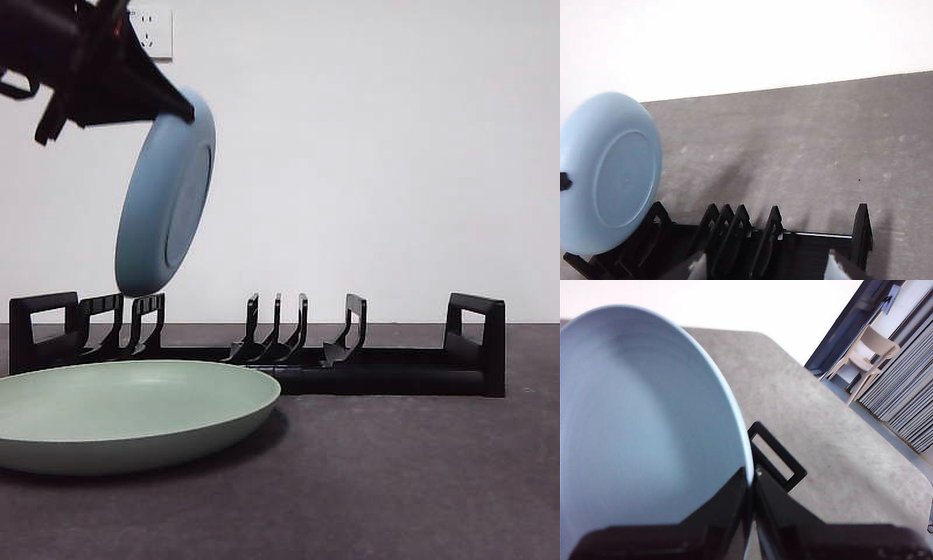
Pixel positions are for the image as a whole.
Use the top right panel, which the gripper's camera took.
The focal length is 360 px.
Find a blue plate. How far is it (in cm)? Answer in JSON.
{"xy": [605, 182], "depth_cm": 40.0}
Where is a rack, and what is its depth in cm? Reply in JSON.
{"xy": [770, 268], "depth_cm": 46.9}
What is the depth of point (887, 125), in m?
0.62
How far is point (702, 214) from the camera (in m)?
0.60
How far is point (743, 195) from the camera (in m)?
0.60
